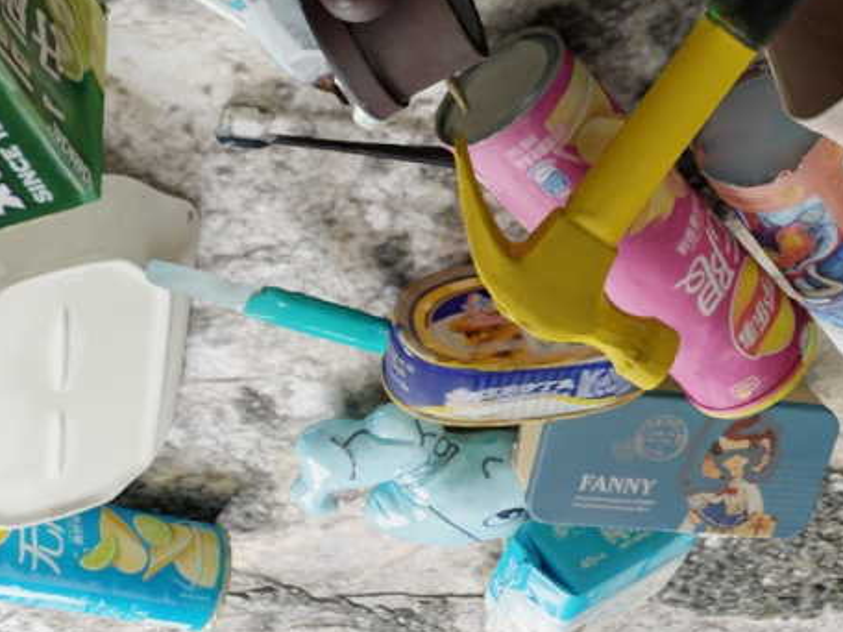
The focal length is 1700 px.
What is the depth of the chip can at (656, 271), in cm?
78.0
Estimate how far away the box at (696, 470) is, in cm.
94.6
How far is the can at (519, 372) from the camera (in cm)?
86.9
